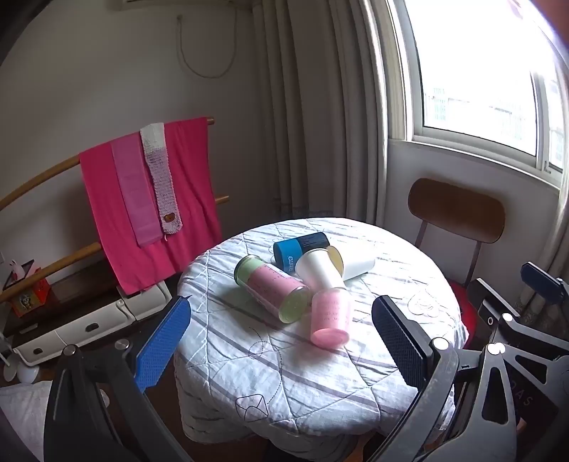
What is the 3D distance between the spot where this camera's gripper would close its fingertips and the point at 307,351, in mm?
198

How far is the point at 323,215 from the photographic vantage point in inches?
50.96

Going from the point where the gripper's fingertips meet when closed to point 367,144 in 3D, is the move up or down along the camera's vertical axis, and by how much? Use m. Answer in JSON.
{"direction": "up", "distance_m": 0.440}

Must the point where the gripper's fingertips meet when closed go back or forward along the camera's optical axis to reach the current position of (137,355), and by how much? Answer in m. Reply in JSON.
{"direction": "back", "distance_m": 0.072}

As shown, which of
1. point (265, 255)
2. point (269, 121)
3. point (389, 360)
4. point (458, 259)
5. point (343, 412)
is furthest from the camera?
point (269, 121)

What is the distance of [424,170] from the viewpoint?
0.78 metres

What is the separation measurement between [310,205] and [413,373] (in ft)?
4.25

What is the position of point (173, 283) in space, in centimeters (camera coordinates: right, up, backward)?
(-64.8, -29.8, -119.8)

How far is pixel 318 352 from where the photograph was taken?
0.890 ft

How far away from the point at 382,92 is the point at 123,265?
145.8 cm

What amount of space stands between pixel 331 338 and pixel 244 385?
5.17 inches

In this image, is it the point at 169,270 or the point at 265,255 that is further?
the point at 169,270

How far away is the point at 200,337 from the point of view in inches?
12.03

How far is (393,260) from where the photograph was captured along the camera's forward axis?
0.44m

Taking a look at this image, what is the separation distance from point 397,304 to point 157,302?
1252 millimetres

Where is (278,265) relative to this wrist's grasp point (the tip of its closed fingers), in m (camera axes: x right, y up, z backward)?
(-0.002, -0.029, -0.320)

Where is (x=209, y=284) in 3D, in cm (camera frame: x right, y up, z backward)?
(-14.3, -10.1, -42.6)

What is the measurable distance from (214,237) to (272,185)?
61.3 centimetres

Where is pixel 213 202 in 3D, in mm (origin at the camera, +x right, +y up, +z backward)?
(-368, 177, -1166)

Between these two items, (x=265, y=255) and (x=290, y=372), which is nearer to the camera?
(x=290, y=372)

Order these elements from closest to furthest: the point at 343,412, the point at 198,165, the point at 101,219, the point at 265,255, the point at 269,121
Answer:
the point at 343,412 → the point at 265,255 → the point at 101,219 → the point at 198,165 → the point at 269,121

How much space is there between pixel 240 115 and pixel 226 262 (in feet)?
4.23

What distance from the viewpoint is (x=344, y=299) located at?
290mm

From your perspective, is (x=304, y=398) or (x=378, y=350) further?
(x=378, y=350)

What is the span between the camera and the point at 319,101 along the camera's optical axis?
38.62 inches

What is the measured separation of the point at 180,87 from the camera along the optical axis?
3.479ft

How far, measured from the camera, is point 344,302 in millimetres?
286
